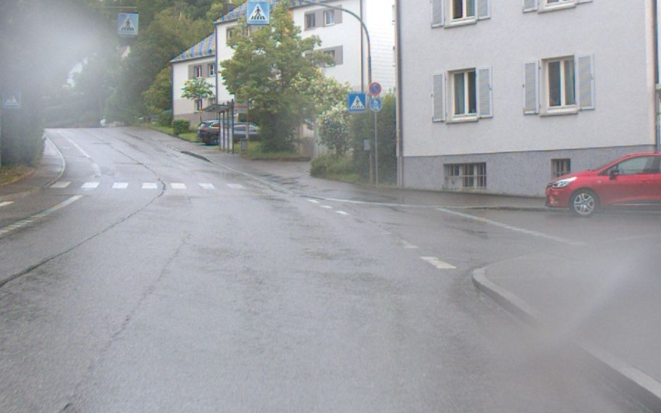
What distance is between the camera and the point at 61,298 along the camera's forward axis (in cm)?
1183

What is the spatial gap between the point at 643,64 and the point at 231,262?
749 inches

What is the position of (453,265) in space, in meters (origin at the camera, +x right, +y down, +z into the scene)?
(1.54, 0.69, 15.28)

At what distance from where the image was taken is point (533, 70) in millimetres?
34127

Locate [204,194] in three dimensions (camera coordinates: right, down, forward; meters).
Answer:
(-3.58, -0.32, 34.75)

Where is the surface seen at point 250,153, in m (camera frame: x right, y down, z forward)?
(-4.41, -2.82, 67.52)

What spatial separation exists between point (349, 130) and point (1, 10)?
1376 cm

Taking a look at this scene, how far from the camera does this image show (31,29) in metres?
41.8

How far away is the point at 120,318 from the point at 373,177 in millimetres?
29639

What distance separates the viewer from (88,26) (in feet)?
141

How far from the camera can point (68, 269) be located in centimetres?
1449

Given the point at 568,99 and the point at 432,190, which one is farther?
the point at 432,190

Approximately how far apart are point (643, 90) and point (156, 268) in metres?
20.0

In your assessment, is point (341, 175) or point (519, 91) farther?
point (341, 175)

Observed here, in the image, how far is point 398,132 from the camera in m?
38.7

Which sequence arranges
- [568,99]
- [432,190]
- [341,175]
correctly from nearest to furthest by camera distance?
[568,99] → [432,190] → [341,175]

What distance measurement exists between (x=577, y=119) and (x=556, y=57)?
1.91 metres

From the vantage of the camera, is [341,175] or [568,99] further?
[341,175]

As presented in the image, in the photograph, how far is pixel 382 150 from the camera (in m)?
39.4

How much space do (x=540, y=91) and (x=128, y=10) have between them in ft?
57.7

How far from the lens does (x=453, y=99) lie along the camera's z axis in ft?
121

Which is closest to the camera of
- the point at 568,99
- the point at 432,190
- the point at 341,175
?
the point at 568,99

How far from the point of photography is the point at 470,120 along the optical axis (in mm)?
36193
